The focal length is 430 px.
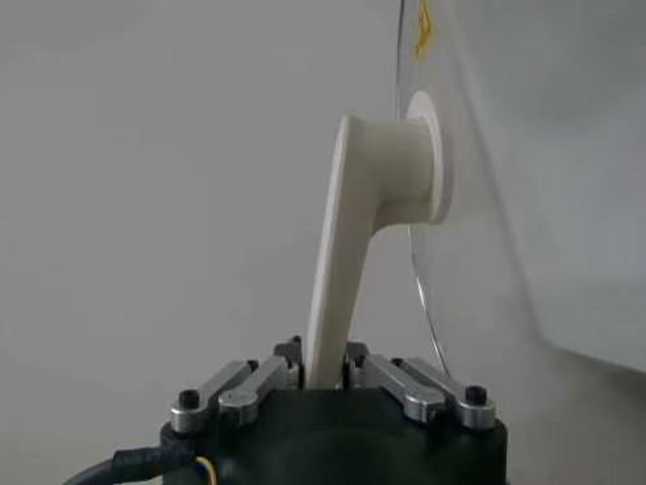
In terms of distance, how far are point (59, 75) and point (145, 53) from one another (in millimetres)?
109

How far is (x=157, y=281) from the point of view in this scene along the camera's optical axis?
19.79 inches

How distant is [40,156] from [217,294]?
0.900 feet

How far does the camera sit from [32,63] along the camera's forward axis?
50.8 cm

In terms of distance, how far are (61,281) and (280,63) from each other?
0.373m

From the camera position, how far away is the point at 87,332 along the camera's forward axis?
1.616ft

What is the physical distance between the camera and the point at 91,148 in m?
0.507

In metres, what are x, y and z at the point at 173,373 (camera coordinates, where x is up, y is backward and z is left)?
(-0.154, -0.497, 0.178)

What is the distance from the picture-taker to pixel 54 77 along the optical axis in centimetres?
50.9

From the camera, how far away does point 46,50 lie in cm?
51.0

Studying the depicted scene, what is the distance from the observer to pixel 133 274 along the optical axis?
501mm

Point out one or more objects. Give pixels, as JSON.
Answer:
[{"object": "glass disc", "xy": [529, 171]}, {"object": "handle", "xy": [342, 251]}]

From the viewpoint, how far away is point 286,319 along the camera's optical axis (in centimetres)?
51.1

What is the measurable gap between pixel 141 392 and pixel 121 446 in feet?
0.219

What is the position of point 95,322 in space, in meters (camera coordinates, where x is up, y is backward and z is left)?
(-0.095, -0.494, 0.271)

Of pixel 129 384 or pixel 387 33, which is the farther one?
pixel 387 33
